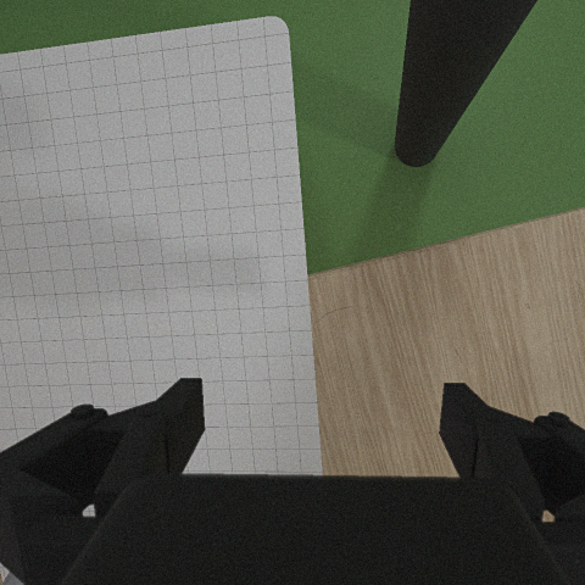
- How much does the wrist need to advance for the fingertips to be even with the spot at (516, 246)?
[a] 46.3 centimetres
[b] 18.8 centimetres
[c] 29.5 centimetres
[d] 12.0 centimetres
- [d]
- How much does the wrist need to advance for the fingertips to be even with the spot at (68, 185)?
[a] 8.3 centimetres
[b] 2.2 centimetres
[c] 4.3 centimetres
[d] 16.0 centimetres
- [d]
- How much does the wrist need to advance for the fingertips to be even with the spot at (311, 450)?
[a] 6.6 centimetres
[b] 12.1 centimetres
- [b]
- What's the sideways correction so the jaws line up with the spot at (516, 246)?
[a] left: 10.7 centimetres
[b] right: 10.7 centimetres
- [b]
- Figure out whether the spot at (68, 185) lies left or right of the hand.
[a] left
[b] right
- [a]
